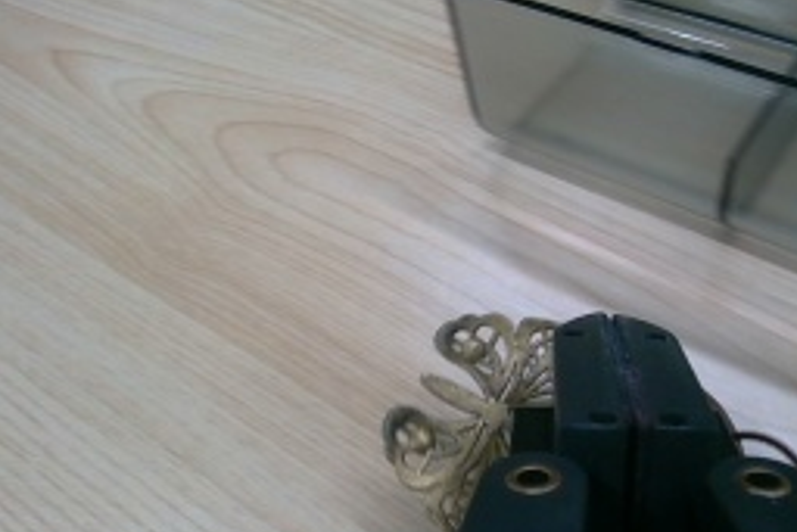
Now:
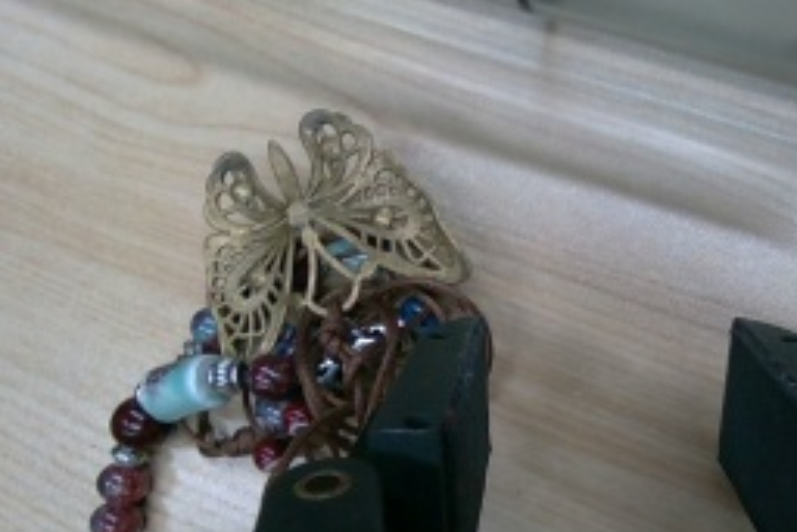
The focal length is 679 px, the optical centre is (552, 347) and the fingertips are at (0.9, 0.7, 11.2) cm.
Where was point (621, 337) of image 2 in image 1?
out of view
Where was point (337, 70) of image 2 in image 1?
[784, 354]
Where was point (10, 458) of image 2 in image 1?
out of view
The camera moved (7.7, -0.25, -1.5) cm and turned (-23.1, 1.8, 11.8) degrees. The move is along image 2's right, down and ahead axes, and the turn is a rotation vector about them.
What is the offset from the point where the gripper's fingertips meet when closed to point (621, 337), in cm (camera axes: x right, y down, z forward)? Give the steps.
Match in image 1: out of view, so can't triangulate
Estimated depth ~ 12.0 cm
Right of the camera = (x - centre x) * depth / focal length = (621 - 552) * 12.0 / 679 = 1.2 cm
Down from the camera = (y - centre y) * depth / focal length = (337 - 347) * 12.0 / 679 = -0.2 cm
From the fingertips = (right, down, depth) - fingertips = (1.2, -0.2, 12.0) - (0.9, 0.7, 11.2) = (0.3, -0.9, 0.8) cm
Between the fingers? maybe
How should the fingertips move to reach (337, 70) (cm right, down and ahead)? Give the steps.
Match in image 1: (784, 354)
Lens distortion: small
Corrected for the turn = (784, 354) rotated by (23.1, -1.8, -11.8) degrees = (748, 17)
Disparity in x = 748 - 337 = 411 px
Pixels from centre = 748 - 552 = 196 px
Depth = (focal length * move right - pixels from centre * move ahead) / disparity = (679 * 7.7 - 196 * (-1.5)) / 411 = (5228.3 - (-294)) / 411 = 5522.3 / 411 = 13.4 cm
Right of the camera = (x - centre x) * depth / focal length = (337 - 552) * 13.4 / 679 = -4.2 cm
Down from the camera = (y - centre y) * depth / focal length = (70 - 347) * 13.4 / 679 = -5.5 cm
From the fingertips = (right, down, depth) - fingertips = (-4.2, -5.5, 13.4) - (0.9, 0.7, 11.2) = (-5.1, -6.2, 2.2) cm
Between the fingers? no
